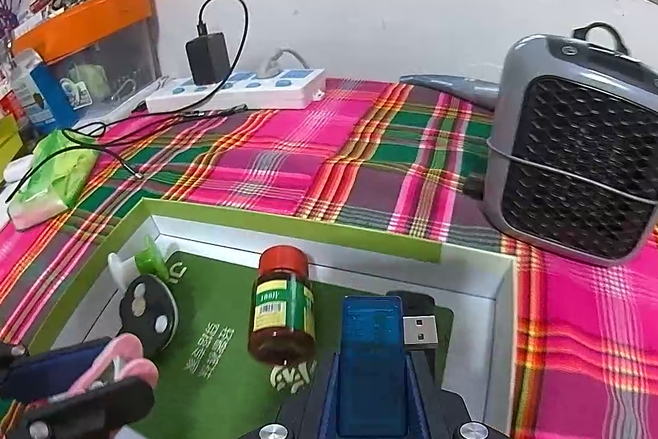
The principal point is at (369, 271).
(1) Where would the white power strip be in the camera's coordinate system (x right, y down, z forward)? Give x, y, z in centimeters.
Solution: [-8.1, -19.8, 35.4]
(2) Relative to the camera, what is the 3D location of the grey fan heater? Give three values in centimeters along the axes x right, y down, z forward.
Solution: [11.4, -7.1, 15.0]
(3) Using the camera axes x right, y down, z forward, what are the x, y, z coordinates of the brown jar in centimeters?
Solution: [-3.8, 1.2, 16.2]
